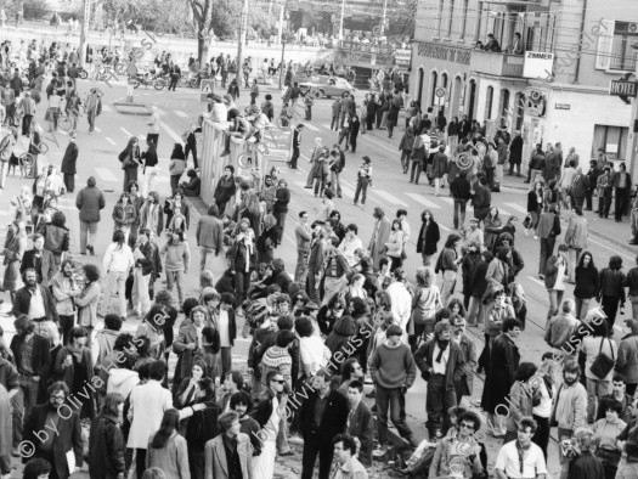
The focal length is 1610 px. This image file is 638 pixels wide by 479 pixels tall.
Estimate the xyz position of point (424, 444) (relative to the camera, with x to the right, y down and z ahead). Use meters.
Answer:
(1.06, 2.06, 16.25)

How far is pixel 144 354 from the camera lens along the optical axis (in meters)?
15.6

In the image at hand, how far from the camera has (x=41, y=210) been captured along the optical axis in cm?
2616

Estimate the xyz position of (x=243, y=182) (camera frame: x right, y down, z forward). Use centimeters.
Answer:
(-136, -102, 2904)

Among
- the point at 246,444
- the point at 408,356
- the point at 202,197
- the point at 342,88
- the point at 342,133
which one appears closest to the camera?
the point at 246,444

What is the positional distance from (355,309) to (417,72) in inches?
2019

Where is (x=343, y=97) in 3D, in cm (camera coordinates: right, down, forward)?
(84, -487, 5553)

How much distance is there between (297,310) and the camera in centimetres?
1852

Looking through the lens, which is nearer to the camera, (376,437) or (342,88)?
(376,437)

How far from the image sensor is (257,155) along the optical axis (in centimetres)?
3256

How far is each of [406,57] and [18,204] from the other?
43.4 m

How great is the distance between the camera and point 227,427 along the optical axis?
43.3ft

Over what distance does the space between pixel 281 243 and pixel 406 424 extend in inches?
563

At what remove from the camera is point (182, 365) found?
16512 mm

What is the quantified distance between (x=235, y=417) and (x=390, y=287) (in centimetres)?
696

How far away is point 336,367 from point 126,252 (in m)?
6.09

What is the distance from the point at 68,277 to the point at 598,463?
7.87m

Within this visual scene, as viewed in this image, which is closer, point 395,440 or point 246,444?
point 246,444

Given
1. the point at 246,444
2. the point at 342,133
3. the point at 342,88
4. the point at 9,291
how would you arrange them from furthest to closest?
the point at 342,88 > the point at 342,133 > the point at 9,291 > the point at 246,444

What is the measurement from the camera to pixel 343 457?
41.7 feet

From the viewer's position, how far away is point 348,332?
17.9m

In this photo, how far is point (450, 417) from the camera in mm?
15699

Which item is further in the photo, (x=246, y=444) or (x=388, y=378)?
(x=388, y=378)
